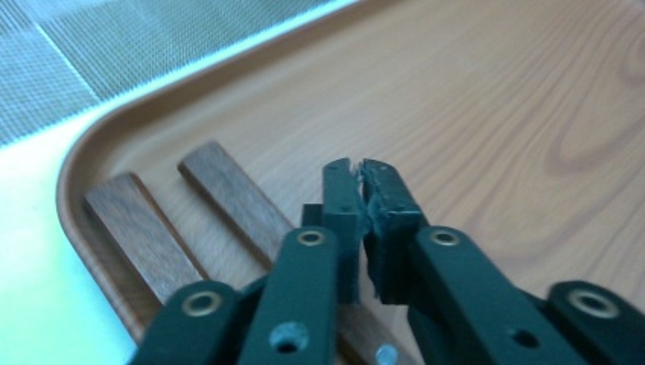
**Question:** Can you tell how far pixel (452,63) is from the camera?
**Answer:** 17.3cm

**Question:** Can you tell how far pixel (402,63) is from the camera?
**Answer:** 16.6cm

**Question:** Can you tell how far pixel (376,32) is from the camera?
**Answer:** 17.2cm

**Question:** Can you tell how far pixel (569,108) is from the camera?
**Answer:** 17.4cm

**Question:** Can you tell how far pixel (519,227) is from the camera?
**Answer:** 13.5cm

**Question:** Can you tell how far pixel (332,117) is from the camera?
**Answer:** 14.2cm

